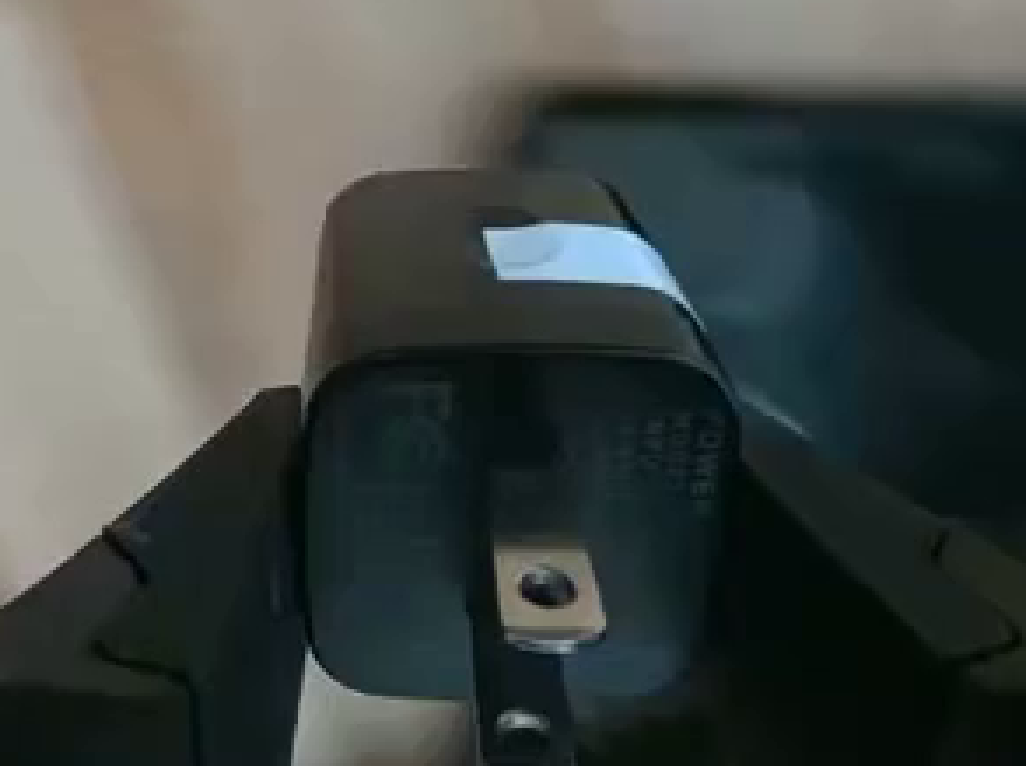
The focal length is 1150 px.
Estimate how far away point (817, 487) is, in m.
0.084
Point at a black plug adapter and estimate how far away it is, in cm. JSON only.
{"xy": [523, 414], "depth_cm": 8.7}
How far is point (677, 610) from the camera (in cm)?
9.1
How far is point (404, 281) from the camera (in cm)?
9.5
